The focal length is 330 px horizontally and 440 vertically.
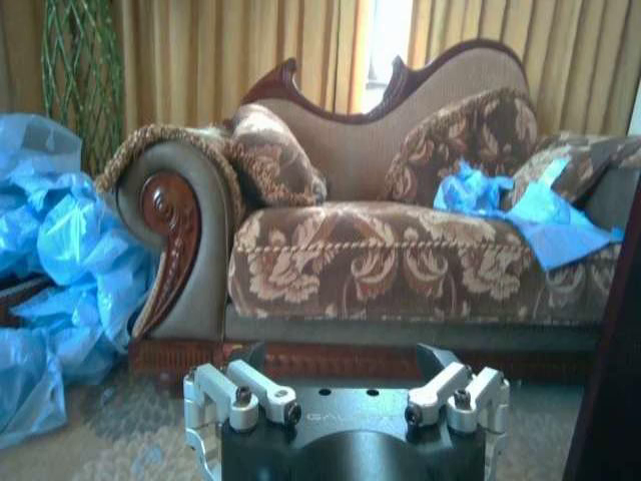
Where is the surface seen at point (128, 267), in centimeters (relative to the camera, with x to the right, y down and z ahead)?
(-63.6, 5.6, 104.8)

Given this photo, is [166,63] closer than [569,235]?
No

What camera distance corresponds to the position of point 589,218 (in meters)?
1.233

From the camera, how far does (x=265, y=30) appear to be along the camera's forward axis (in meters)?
2.035

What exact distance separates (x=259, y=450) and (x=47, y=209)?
1345 millimetres

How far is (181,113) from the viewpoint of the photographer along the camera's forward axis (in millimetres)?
1973

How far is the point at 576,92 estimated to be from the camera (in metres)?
2.559

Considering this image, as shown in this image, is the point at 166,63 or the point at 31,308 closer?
the point at 31,308

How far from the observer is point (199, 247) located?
0.917 metres

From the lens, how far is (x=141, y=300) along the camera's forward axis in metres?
1.059

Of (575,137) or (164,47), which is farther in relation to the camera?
(164,47)

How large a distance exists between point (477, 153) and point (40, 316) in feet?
5.790

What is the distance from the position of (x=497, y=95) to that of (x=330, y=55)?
3.439 ft

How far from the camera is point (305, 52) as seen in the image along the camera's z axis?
212.5cm

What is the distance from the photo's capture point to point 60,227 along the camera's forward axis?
99.6cm

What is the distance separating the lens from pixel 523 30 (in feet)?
7.771

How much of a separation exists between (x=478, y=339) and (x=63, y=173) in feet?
4.945

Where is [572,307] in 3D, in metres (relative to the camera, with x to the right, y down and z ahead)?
(0.757, 0.145, 0.992)

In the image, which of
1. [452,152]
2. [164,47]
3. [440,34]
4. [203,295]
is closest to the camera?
[203,295]

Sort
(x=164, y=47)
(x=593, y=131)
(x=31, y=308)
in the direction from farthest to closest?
(x=593, y=131)
(x=164, y=47)
(x=31, y=308)

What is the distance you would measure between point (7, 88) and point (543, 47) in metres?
3.468

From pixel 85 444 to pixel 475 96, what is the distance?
182.7 centimetres

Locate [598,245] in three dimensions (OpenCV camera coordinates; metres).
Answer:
(0.864, 0.003, 1.023)
